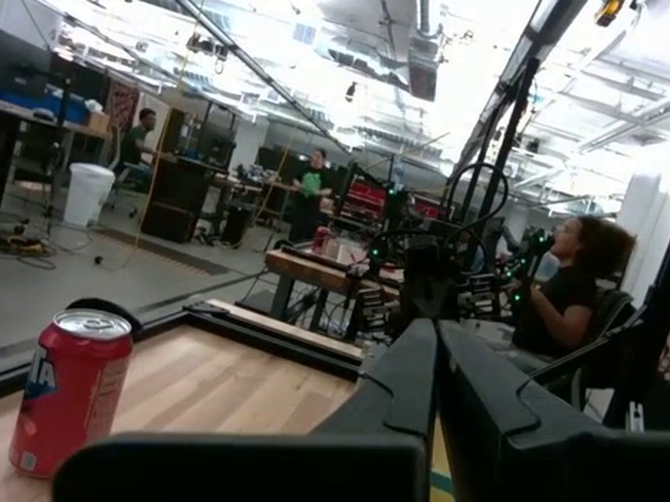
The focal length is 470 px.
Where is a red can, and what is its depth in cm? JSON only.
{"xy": [75, 379], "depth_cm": 35.5}
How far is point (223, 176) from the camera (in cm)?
544.7
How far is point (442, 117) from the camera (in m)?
5.284
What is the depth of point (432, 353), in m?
0.085
